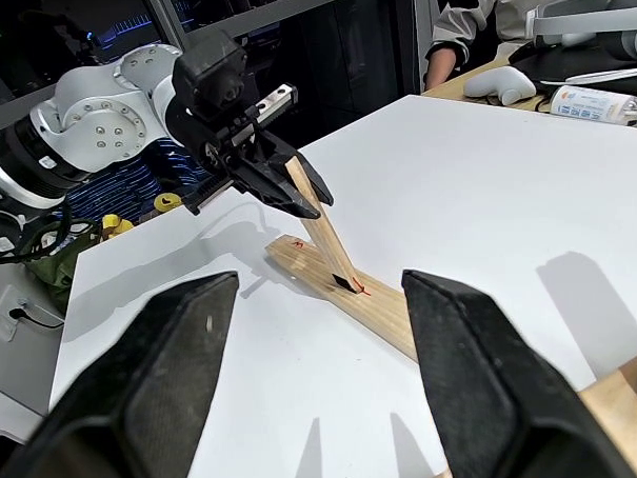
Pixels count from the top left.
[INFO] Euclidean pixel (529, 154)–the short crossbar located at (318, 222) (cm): 32.1
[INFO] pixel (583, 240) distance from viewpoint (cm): 27.3
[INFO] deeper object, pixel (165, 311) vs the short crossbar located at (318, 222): short crossbar located at (318, 222)
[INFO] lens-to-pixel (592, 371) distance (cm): 19.2
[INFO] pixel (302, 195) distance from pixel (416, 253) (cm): 15.3
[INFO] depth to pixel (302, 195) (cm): 21.9
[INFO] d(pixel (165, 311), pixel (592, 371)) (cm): 24.8
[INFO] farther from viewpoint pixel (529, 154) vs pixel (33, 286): pixel (33, 286)
